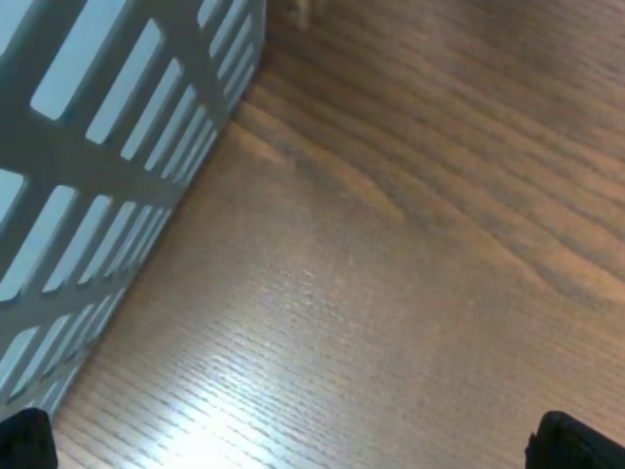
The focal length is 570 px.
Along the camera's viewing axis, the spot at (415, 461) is 270 millimetres out.
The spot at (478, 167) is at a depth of 276 millimetres.
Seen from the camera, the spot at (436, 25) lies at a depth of 280 millimetres.
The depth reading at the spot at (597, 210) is 275 millimetres.
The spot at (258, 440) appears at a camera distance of 271 millimetres.
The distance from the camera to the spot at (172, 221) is 277 millimetres.
